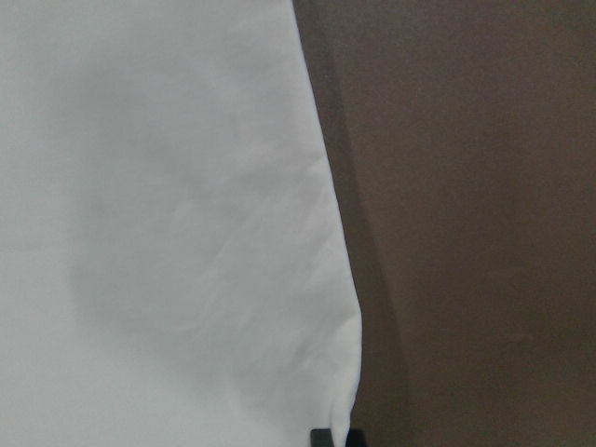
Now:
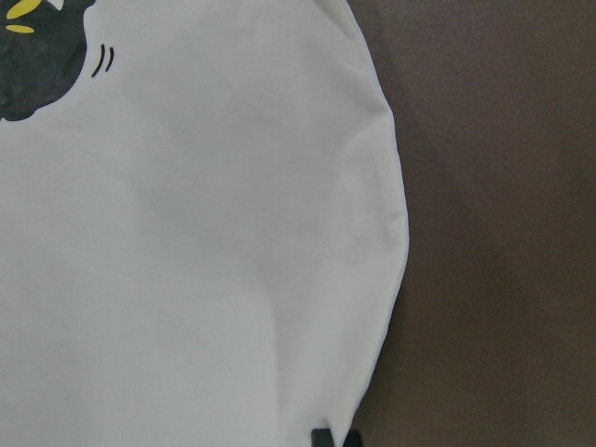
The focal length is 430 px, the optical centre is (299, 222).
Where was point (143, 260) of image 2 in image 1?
out of view
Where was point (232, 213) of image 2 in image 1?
[52, 127]
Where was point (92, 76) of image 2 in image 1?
out of view
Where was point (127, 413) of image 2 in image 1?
out of view
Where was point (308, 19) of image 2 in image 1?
out of view
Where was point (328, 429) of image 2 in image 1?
moved
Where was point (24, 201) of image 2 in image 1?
out of view
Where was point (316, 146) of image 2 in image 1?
[179, 34]
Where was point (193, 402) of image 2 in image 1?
out of view
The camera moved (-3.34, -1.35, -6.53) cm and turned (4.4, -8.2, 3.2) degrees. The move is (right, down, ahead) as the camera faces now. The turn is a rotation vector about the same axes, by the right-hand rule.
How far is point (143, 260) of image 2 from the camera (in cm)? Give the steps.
Same point in image 1: out of view, so can't triangulate
Estimated depth ~ 25.3 cm
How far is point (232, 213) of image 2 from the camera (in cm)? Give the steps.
Same point in image 1: (52, 127)
Lens distortion: small
With the camera's turn undone = (52, 127) rotated by (-4.4, 8.2, -3.2) degrees = (127, 177)
Shift in x = 127 - 232 = -105 px
Pixels from centre = 127 - 299 = -172 px
Depth = (focal length * move right - pixels from centre * move ahead) / shift = (430 * (-3.34) - (-172) * (-6.53)) / (-105) = (-1436.2 - 1123.16) / (-105) = -2559.36 / (-105) = 24.4 cm
